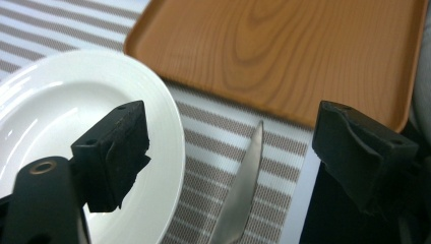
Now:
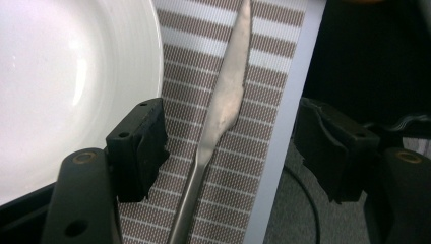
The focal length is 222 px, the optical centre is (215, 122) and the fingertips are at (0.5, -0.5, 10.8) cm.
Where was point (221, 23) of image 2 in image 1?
[236, 146]
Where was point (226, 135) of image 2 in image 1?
out of view
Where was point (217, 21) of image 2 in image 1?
[233, 144]
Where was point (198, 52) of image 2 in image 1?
[216, 167]
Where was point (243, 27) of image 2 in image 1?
[254, 152]
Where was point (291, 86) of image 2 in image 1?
[295, 210]
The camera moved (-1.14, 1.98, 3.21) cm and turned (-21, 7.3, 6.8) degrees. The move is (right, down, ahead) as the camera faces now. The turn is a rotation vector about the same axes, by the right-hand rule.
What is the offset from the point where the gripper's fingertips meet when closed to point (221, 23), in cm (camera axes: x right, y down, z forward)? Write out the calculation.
Same point in image 1: (236, 146)
Lens distortion: small
With the camera's turn undone = (236, 146) rotated by (21, -7.3, -6.8) degrees = (205, 62)
Shift in y = 62 − 23 = 39 px
Pixels from centre = 62 − 122 = -60 px
Depth = (focal length × move down − pixels from centre × move ahead) / shift = (222 × 1.98 − (-60) × 3.21) / 39 = (439.56 − (-192.6)) / 39 = 632.16 / 39 = 16.2 cm
Right of the camera = (x − centre x) × depth / focal length = (221 − 215) × 16.2 / 222 = 0.4 cm
Down from the camera = (y − centre y) × depth / focal length = (23 − 122) × 16.2 / 222 = -7.2 cm
From the fingertips = (right, down, depth) − fingertips = (0.4, -7.2, 16.2) − (0.5, -0.5, 10.8) = (-0.1, -6.7, 5.4) cm
Between the fingers? no
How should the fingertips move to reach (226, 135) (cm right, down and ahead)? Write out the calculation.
Same point in image 1: out of view, so can't triangulate
Depth by eye ≈ 15.8 cm
Right of the camera = (x − centre x) × depth / focal length = (226 − 215) × 15.8 / 222 = 0.8 cm
Down from the camera = (y − centre y) × depth / focal length = (135 − 122) × 15.8 / 222 = 0.9 cm
From the fingertips = (right, down, depth) − fingertips = (0.8, 0.9, 15.8) − (0.5, -0.5, 10.8) = (0.3, 1.4, 5.0) cm
Between the fingers? no
